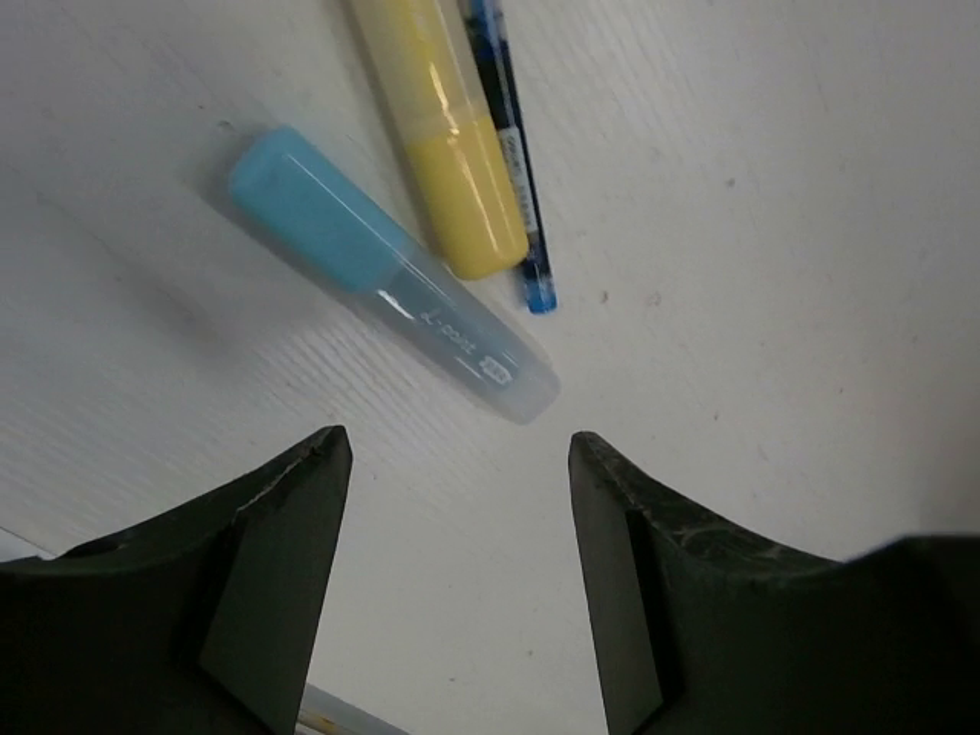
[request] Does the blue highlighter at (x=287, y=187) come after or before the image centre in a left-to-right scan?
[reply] Before
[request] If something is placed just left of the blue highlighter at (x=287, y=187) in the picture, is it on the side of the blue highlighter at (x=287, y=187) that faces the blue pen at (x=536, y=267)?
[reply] No
